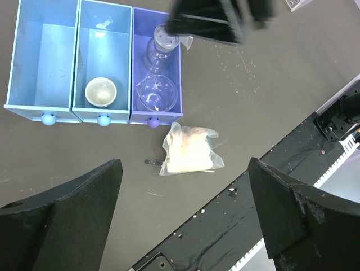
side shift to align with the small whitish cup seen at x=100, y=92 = 13.0cm left
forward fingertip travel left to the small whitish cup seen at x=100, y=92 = 18.6cm
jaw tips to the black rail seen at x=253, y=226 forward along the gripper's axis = 5.4cm
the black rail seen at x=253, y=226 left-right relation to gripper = right
